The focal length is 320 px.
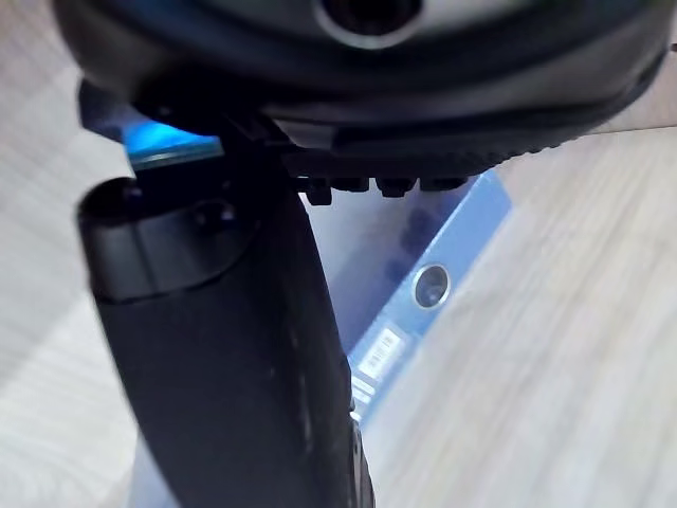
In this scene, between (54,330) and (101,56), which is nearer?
(101,56)

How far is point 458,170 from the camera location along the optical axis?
0.066m

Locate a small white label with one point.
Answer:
(386, 343)

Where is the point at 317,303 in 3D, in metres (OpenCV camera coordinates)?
(-0.005, 0.009, 0.062)

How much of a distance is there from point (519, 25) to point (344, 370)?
0.225ft

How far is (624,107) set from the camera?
0.054 m

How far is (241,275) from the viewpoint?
0.044m

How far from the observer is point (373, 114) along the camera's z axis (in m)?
0.049

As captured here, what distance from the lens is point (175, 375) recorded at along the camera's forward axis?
4.7 cm

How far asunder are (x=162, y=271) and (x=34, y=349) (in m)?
0.338

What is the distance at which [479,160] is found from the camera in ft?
0.201

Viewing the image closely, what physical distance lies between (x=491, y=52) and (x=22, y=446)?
0.424m

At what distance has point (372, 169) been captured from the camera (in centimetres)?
6.8

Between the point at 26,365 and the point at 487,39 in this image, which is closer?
the point at 487,39

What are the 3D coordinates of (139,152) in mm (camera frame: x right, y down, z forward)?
(-31, -16, 48)

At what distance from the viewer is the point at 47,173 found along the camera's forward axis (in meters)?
0.253

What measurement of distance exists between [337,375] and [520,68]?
0.061 m
